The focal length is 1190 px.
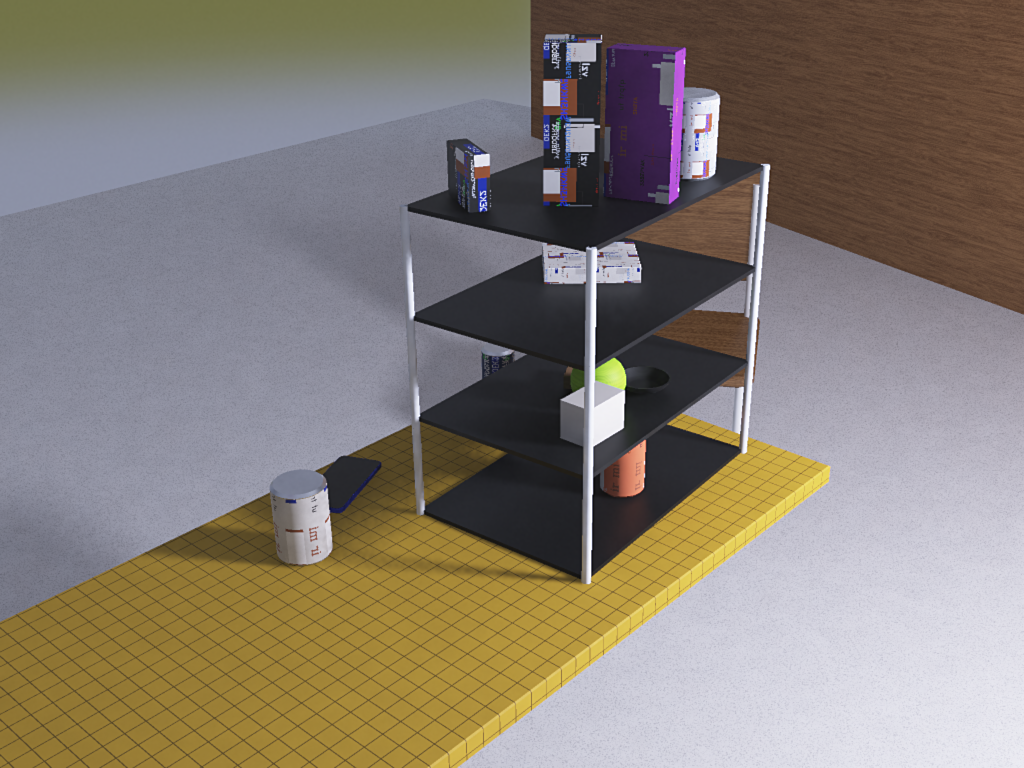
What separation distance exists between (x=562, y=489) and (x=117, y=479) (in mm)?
2014

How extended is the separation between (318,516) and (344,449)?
1960mm

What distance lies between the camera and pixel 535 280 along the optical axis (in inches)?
65.89

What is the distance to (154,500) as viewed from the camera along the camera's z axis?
3.251 m

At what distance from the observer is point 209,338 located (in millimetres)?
4264

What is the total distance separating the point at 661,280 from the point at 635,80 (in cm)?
32.3

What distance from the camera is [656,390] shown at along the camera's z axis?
1661 millimetres

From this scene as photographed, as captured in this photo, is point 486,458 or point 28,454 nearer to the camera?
point 486,458

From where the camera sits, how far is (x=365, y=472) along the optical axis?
70.28 inches

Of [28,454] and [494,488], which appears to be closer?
[494,488]

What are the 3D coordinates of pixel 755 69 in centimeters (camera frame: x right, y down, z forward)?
(107.0, -138.1, 522.4)

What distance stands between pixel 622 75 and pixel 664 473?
0.612m

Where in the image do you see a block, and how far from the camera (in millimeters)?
(604, 414), 1541 millimeters

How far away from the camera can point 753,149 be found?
535.6 centimetres

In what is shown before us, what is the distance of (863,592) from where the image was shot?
282.4 cm

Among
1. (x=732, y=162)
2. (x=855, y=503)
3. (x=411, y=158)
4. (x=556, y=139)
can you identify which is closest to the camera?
(x=556, y=139)

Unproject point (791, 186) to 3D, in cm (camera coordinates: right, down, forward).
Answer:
(122.4, -86.5, 521.0)

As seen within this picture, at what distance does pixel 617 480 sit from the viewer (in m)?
1.694
